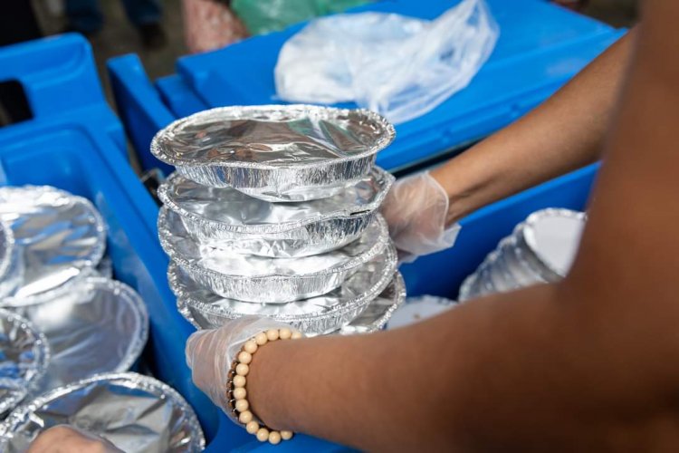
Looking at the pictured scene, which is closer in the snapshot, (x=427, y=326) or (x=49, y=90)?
(x=427, y=326)

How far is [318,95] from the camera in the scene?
1.08 m

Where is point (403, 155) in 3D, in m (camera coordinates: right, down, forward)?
(0.12, -0.13, 1.03)

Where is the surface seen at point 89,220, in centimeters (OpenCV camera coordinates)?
(-44, -1, 100)

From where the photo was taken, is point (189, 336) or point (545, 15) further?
point (545, 15)

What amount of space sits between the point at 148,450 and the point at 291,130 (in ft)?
1.44

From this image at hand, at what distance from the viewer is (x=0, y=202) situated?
3.28 ft

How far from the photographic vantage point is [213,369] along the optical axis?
1.87 ft

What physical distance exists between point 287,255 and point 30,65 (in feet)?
2.60

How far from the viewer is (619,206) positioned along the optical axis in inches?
10.9

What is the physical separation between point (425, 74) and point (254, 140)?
561 mm

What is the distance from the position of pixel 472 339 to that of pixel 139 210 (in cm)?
71

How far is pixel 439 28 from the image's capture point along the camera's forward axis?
1.14m

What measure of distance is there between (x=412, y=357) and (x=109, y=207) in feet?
2.42

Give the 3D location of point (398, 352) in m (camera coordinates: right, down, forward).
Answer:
(0.04, 0.09, 0.39)

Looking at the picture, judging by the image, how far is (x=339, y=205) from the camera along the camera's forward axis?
0.64m

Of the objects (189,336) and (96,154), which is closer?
(189,336)

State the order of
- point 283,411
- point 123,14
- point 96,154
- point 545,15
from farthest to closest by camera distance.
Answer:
point 123,14 → point 545,15 → point 96,154 → point 283,411

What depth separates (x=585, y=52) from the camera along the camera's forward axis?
125 centimetres

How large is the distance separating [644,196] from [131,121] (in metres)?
1.26

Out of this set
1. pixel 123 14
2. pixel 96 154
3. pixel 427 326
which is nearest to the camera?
pixel 427 326

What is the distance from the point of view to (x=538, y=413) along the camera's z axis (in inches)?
12.9

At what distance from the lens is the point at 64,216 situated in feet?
3.31
